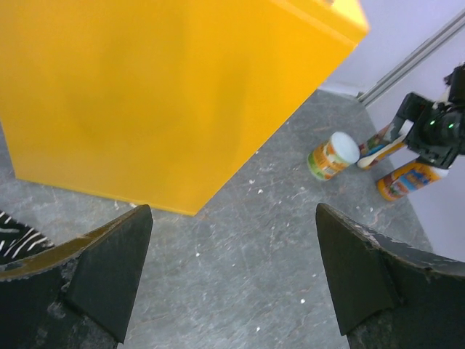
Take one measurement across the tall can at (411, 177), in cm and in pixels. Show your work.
Real size ~ 6.4 cm
Edge pixels: (406, 164), (417, 189)
Size in pixels = sqrt((417 - 406)**2 + (189 - 164)**2) = 27 px
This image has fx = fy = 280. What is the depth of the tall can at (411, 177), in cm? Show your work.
Depth = focal length * real size / size in pixels = 280 * 6.4 / 27 = 66.4 cm
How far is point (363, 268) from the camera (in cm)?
9.3
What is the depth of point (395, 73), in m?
0.866
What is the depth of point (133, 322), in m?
0.342
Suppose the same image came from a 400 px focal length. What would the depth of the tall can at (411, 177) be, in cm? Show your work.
Depth = focal length * real size / size in pixels = 400 * 6.4 / 27 = 94.8 cm
